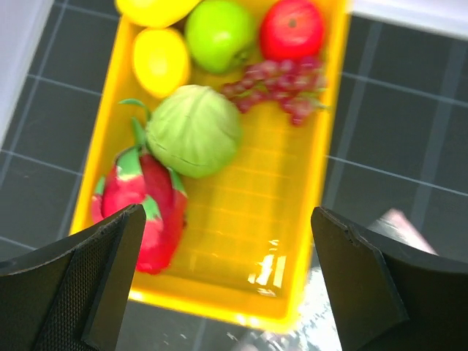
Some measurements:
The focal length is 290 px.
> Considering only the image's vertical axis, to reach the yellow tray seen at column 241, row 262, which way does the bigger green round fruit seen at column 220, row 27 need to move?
down
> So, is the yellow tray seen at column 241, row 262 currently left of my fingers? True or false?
false
